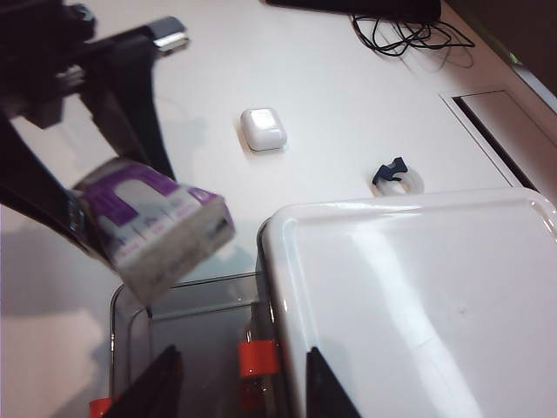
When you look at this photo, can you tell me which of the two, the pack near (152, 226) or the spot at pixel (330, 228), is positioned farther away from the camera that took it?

Checking the pack near (152, 226) against the spot at pixel (330, 228), the farther from the camera turns out to be the spot at pixel (330, 228).

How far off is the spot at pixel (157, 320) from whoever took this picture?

Relative to the camera, the spot at pixel (157, 320) sits at a depth of 32 cm.

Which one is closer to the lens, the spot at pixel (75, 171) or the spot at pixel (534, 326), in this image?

The nearer to the camera, of the spot at pixel (75, 171) and the spot at pixel (534, 326), is the spot at pixel (534, 326).

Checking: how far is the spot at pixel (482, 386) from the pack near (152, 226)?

A string stretched from the spot at pixel (482, 386) to the pack near (152, 226) would measure 15 cm.

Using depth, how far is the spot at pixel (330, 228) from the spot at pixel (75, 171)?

From the spot at pixel (330, 228) to the spot at pixel (75, 171) it is 30 cm.

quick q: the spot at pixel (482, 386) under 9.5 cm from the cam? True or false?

False

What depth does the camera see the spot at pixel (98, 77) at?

The spot at pixel (98, 77) lies at roughly 18 cm from the camera.

